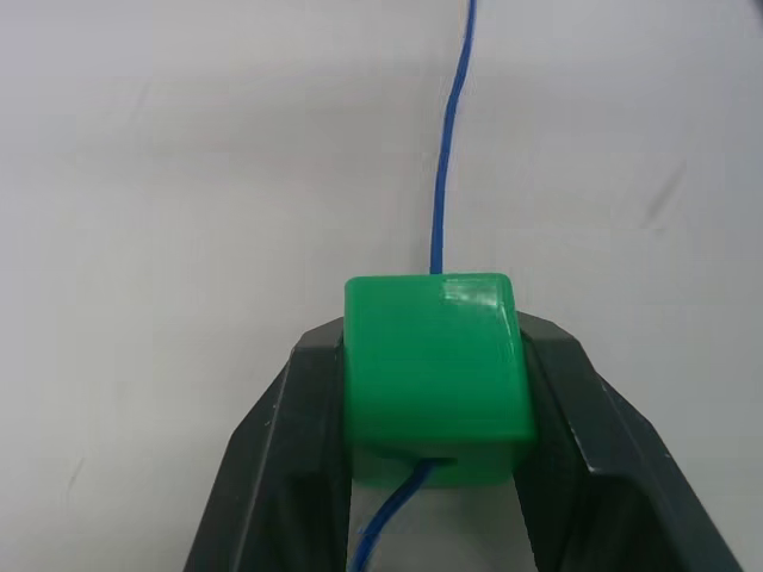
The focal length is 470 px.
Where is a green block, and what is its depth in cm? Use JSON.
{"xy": [435, 378], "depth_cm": 6.9}
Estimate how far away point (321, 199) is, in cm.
12.5
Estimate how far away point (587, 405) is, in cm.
6.2
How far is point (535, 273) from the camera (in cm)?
11.3
